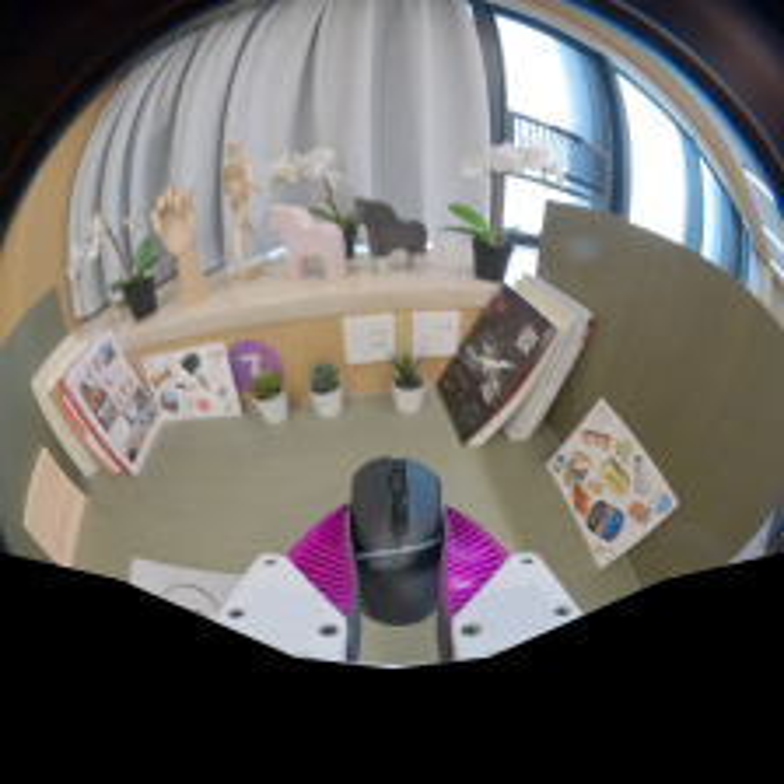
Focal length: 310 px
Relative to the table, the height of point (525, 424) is 0.039 m.
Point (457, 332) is 0.120 m above the table.
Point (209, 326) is 0.180 m above the table.
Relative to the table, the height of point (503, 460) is 0.000 m.
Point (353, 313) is 0.167 m above the table.
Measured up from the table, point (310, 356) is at 0.095 m.
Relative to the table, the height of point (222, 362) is 0.109 m.
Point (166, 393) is 0.063 m above the table.
